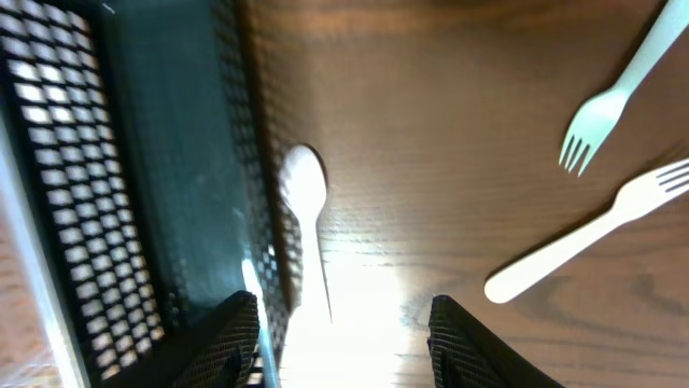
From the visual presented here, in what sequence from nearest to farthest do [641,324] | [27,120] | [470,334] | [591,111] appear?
[470,334], [27,120], [591,111], [641,324]

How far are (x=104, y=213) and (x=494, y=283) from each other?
28.7cm

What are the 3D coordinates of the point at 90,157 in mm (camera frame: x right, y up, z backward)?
(-171, 24, -236)

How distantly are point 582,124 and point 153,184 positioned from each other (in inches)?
12.36

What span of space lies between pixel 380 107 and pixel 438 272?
13.1 centimetres

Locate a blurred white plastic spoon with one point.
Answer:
(304, 199)

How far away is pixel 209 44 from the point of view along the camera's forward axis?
0.812ft

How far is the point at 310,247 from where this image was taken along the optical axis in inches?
10.75

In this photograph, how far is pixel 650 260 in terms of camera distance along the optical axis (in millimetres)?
250

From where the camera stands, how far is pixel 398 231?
0.865 feet

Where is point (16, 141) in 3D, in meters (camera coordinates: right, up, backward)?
(-0.182, 0.028, -0.193)

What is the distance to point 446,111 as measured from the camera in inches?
9.57

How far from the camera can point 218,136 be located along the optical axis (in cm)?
26.0

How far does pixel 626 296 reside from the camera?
0.257 metres

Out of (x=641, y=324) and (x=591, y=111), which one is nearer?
(x=591, y=111)

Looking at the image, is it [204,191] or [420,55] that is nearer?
[420,55]

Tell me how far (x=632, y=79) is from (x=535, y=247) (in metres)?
0.126

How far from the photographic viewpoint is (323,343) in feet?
0.949
